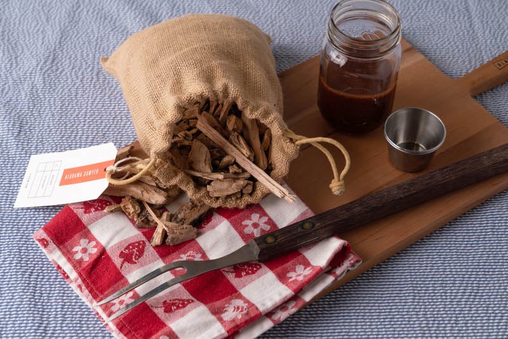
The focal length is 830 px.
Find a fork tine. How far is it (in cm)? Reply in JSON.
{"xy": [142, 280], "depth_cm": 75.0}
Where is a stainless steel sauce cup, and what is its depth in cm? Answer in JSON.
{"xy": [413, 138], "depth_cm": 87.0}
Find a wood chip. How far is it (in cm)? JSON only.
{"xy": [244, 161], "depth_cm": 82.1}
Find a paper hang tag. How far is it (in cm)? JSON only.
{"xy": [66, 176], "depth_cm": 85.3}
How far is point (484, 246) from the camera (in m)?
0.820
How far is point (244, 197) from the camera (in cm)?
81.6
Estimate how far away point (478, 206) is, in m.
0.847
